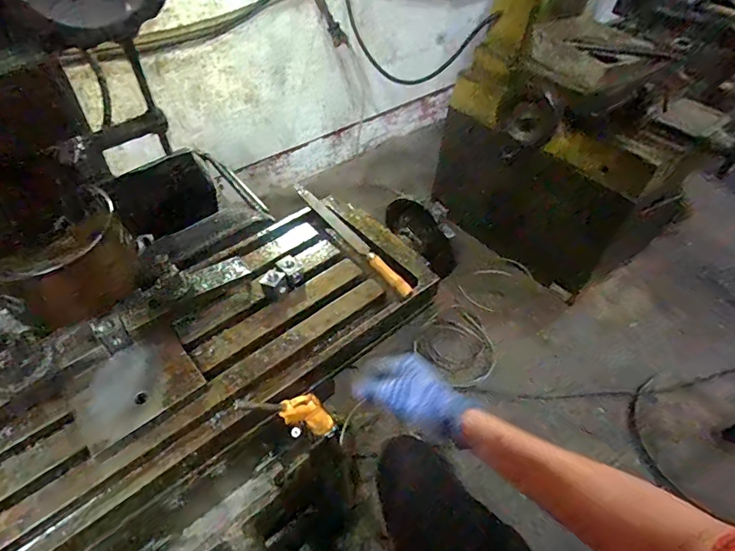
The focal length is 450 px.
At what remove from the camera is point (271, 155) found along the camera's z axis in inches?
78.10

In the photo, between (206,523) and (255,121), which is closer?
(206,523)

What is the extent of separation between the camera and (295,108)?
1.90m

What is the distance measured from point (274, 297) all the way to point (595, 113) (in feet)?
2.91

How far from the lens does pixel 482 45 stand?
1.54 metres

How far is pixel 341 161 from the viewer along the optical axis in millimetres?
2256

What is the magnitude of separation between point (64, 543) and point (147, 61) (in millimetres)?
1423

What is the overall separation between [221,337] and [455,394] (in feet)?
0.94

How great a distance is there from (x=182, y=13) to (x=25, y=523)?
152.2 cm

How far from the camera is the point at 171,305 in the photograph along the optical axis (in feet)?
1.76

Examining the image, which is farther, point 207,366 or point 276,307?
point 276,307

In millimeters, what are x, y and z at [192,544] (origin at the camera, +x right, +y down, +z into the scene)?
(-220, 336, 549)

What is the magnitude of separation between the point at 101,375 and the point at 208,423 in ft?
0.44

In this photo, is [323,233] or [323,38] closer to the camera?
[323,233]

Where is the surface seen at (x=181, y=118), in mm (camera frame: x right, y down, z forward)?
(-674, -568, 1580)

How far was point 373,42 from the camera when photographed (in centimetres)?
199.6

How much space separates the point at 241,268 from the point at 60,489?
304mm

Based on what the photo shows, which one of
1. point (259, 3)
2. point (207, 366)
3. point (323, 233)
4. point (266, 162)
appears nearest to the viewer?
point (207, 366)

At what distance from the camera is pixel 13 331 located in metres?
0.44

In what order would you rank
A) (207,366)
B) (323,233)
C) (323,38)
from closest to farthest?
(207,366), (323,233), (323,38)

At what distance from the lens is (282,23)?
5.268 feet

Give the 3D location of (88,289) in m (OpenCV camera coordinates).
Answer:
(-0.318, 0.016, 0.491)

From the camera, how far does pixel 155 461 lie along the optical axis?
45.6 centimetres
